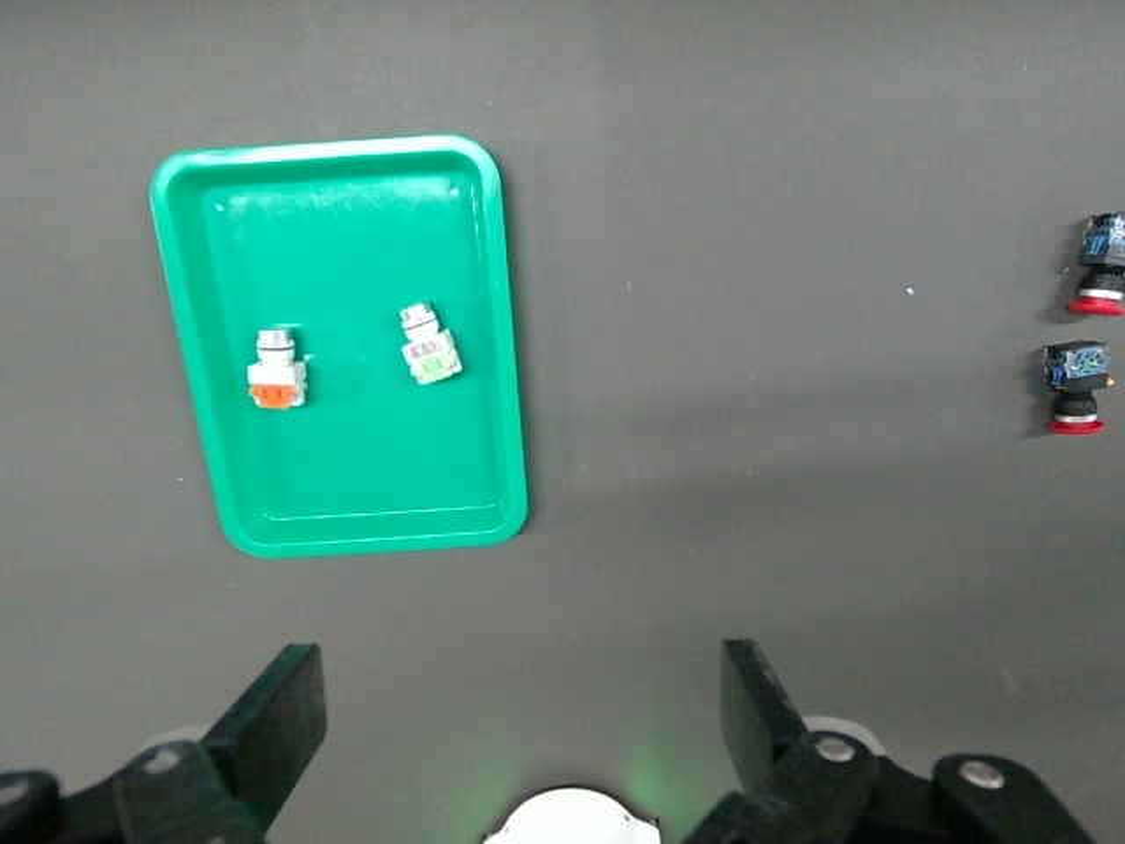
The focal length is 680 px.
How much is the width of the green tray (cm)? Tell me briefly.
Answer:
The green tray is roughly 26.5 centimeters across.
